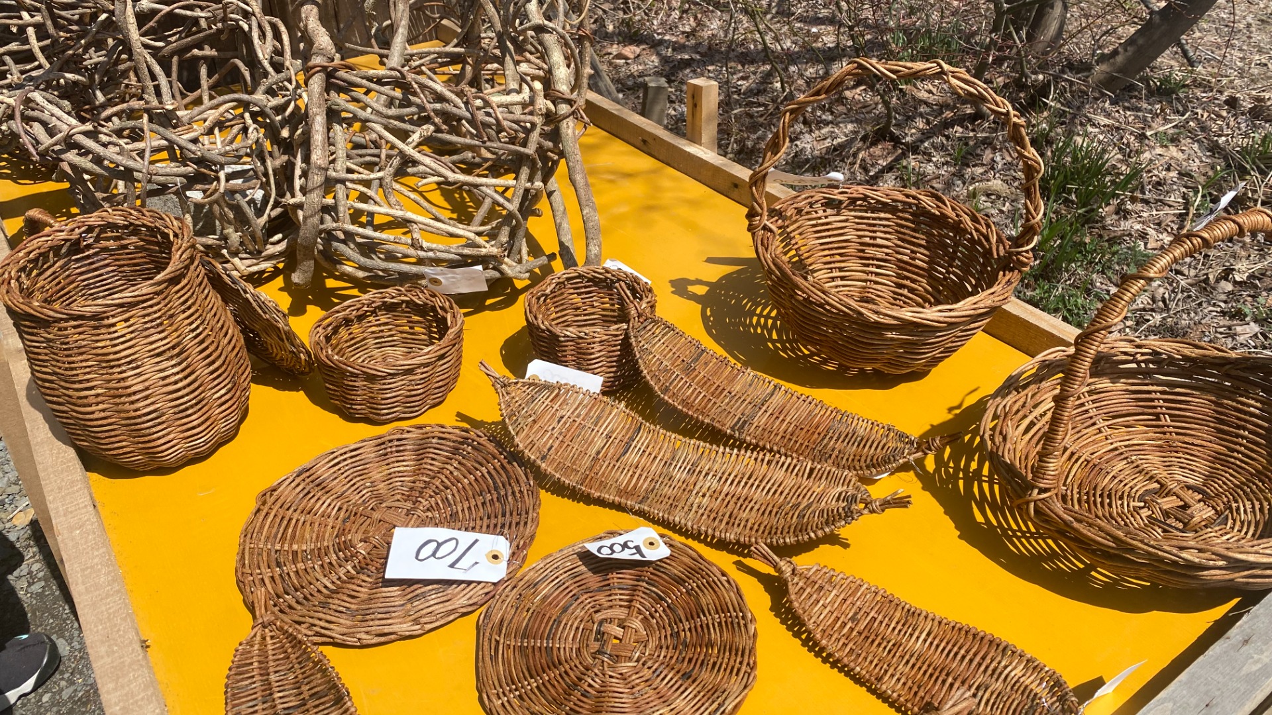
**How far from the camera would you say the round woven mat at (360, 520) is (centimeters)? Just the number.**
72.5

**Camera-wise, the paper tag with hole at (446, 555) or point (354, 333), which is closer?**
paper tag with hole at (446, 555)

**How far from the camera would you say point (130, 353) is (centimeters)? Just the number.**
68.7

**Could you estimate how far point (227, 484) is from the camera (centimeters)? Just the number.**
77.0

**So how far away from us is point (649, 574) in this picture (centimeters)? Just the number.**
68.6

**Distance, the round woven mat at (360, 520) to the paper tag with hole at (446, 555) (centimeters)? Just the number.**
8.7

